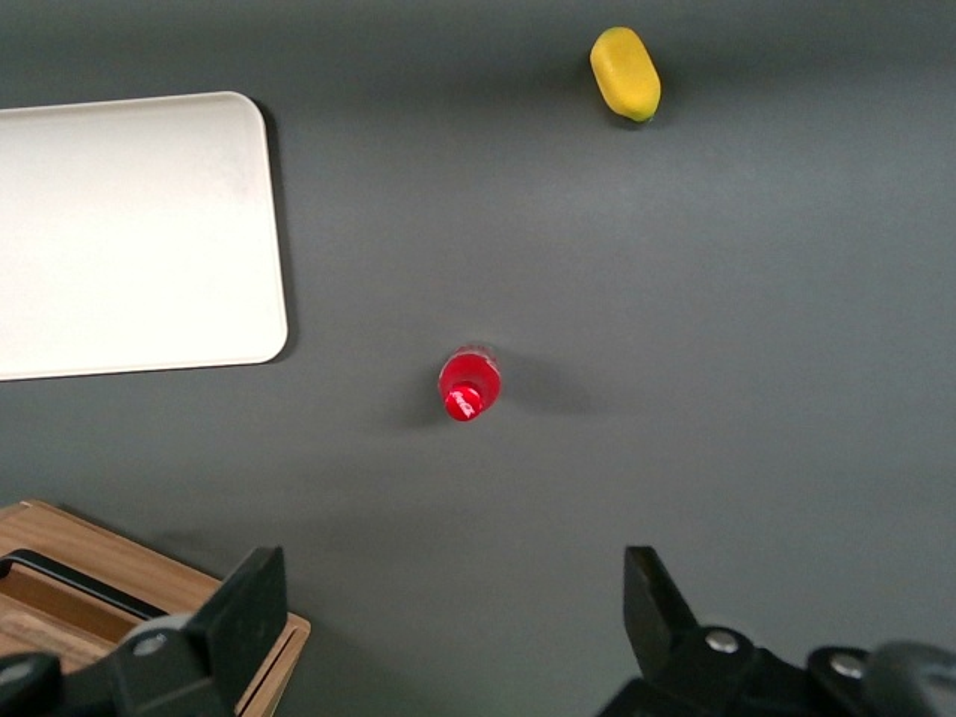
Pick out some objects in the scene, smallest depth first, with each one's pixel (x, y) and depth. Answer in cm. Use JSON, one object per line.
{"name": "red bottle", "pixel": [469, 380], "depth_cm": 44.7}
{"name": "wooden box", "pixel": [38, 613], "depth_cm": 49.9}
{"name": "yellow mango", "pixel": [626, 75], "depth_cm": 53.7}
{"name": "white tray", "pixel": [136, 235], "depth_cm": 59.5}

